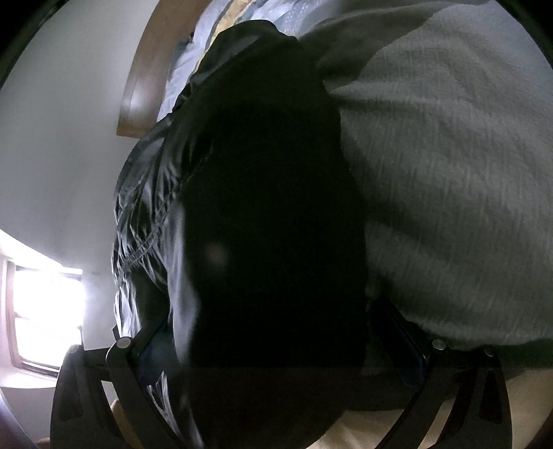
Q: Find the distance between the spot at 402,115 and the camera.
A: approx. 3.5 inches
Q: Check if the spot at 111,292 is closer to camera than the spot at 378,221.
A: no
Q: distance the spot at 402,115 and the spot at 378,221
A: approx. 2.5 inches
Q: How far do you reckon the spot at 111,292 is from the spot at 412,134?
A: approx. 78.3 inches
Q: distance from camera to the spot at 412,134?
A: approx. 3.4 inches
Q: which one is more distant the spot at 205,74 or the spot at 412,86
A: the spot at 205,74
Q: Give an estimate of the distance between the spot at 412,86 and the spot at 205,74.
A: approx. 5.8 inches
